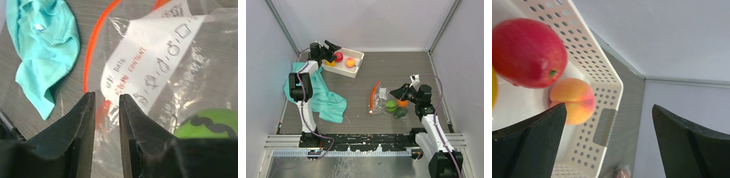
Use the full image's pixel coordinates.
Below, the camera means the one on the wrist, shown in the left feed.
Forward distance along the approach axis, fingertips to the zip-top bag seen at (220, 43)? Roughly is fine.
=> Approximately 12 cm
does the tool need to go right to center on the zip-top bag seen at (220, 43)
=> Yes
